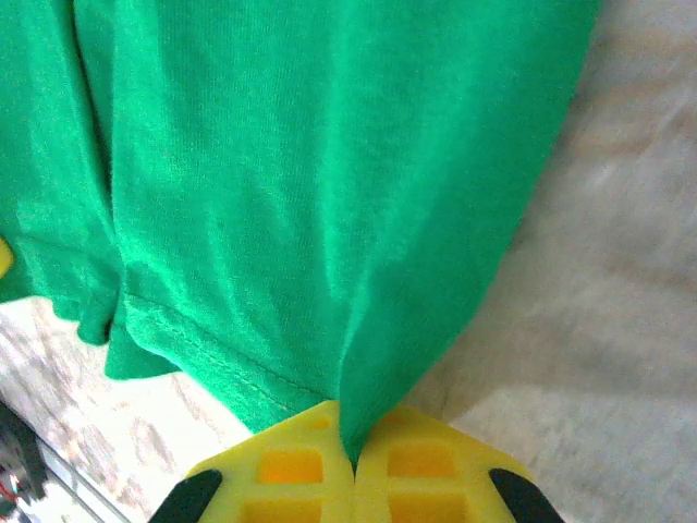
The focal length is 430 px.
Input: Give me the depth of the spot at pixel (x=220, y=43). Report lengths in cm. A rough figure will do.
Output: 9
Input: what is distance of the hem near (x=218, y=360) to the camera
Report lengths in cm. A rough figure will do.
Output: 12
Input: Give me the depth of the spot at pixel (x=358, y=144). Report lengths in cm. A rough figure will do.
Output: 8
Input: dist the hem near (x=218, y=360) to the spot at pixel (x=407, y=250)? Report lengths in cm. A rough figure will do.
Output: 7
